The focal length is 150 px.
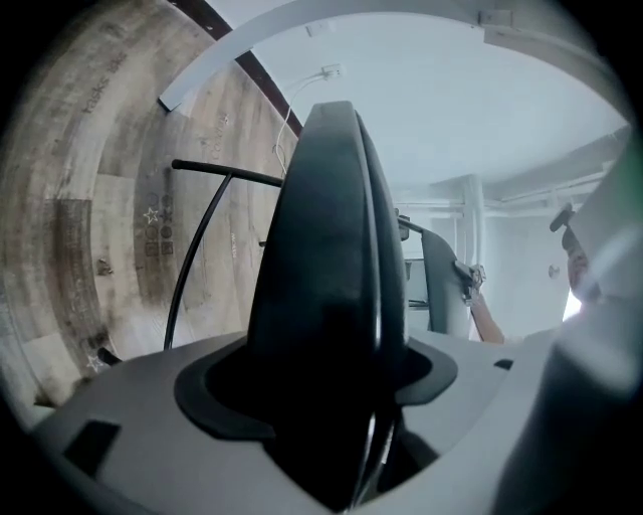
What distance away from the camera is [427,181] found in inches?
71.24

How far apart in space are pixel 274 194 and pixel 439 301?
0.828 meters

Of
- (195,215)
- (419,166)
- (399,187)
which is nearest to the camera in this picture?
(195,215)

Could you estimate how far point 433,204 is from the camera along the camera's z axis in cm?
183.9

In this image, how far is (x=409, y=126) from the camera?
2.644ft

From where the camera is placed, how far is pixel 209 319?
376mm

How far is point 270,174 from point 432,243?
0.765m

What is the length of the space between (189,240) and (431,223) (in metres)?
2.719

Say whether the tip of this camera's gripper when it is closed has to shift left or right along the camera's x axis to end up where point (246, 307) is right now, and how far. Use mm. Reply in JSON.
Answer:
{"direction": "left", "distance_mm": 294}

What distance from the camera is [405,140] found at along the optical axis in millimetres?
983

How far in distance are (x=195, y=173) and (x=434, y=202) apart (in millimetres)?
2563

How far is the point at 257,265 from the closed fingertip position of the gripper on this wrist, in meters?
0.579

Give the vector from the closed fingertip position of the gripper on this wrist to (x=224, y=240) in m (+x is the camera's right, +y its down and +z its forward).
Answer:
(-0.320, -0.099, 0.339)

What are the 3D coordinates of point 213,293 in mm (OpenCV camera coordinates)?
(-324, 118, 400)

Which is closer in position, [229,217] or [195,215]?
[195,215]

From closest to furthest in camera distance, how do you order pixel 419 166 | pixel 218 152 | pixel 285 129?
pixel 218 152 → pixel 285 129 → pixel 419 166

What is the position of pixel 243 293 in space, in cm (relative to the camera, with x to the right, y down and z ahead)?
(-28.9, 14.7, 53.3)

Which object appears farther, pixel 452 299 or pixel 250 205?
pixel 250 205

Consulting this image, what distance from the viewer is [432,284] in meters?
0.369

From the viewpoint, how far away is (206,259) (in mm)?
383

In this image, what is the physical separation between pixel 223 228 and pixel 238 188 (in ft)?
0.565

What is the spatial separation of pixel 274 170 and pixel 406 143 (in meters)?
1.152

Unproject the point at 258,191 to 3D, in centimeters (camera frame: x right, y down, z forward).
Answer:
(-27.0, -28.1, 61.7)

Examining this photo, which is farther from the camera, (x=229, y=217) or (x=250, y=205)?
(x=250, y=205)

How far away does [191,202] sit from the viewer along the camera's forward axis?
325 millimetres

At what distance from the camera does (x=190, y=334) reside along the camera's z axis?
306mm

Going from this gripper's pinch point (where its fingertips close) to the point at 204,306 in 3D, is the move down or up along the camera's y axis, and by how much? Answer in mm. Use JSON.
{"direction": "down", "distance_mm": 96}
